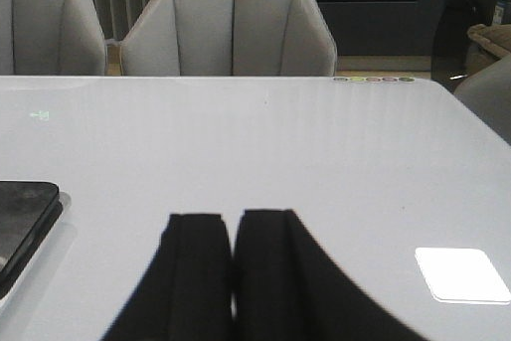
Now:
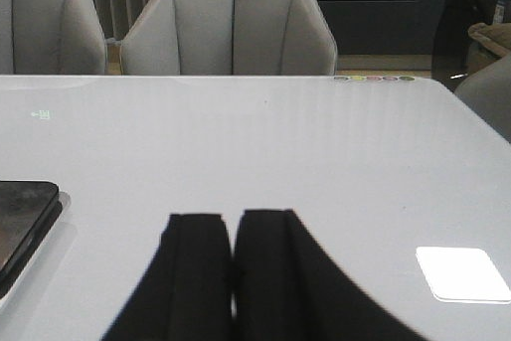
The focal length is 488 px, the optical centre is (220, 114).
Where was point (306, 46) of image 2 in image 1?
[306, 47]
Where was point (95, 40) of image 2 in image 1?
[95, 40]
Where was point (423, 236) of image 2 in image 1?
[422, 236]
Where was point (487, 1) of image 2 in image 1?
[487, 2]
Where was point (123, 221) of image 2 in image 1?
[123, 221]
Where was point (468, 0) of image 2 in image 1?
[468, 1]
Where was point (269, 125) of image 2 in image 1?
[269, 126]
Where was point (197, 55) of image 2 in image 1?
[197, 56]
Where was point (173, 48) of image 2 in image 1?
[173, 49]
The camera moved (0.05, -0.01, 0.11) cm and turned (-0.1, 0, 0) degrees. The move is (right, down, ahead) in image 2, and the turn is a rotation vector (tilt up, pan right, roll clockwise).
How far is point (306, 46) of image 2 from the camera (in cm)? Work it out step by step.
Match in image 1: (306, 47)
Lens distortion: small
Corrected for the turn = (306, 47) rotated by (0.1, 0, 0) degrees = (306, 46)
Parallax in x = 306 - 306 = 0 px, too small to triangulate
Depth by eye ≈ 106.9 cm
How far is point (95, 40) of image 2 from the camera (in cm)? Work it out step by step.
Match in image 1: (95, 40)
Lens distortion: small
Corrected for the turn = (95, 40) rotated by (0.1, 0, 0) degrees = (95, 39)
Parallax in y = 39 - 40 = -1 px, too small to triangulate
Depth by eye ≈ 109.9 cm
